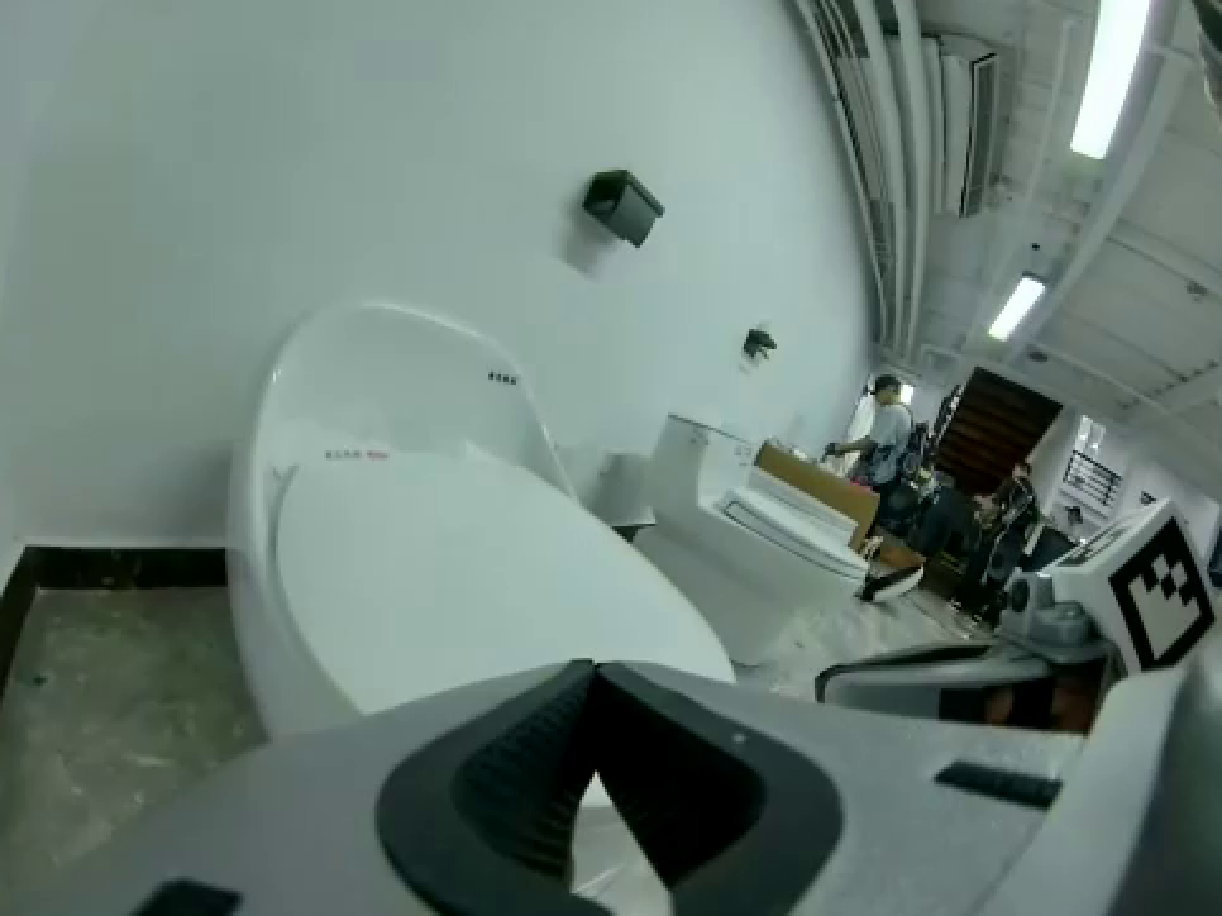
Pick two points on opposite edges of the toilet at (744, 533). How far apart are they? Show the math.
True size ≈ 66.0 cm
Endpoints: (661, 435), (804, 605)
Size in pixels = √((804 − 661)² + (605 − 435)²) = 222 px
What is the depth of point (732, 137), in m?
1.039
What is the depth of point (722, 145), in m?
1.030
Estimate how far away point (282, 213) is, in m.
0.441
